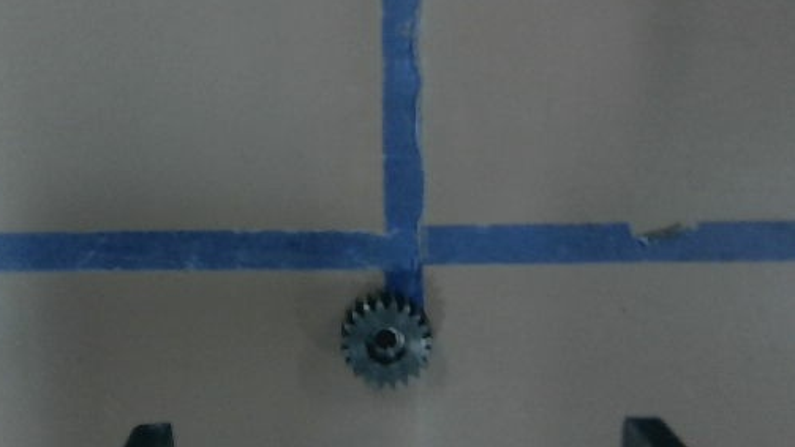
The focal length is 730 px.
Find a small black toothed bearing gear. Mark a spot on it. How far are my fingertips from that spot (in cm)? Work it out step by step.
Where the fingertips would meet: at (392, 435), depth ≈ 16.0 cm
Small black toothed bearing gear: at (386, 329), depth ≈ 17.7 cm
Forward = object depth - fingertip depth = 17.7 - 16.0 = 1.7 cm
Right of the fingertips ≈ 0.0 cm
Down from the fingertips ≈ -2.0 cm
Total distance = √(forward² + right² + down²) = √(1.7² + 0.0² + (-2.0)²) = 2.6 cm
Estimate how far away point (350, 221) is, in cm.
17.9
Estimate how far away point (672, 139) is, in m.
0.175
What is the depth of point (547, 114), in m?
0.175
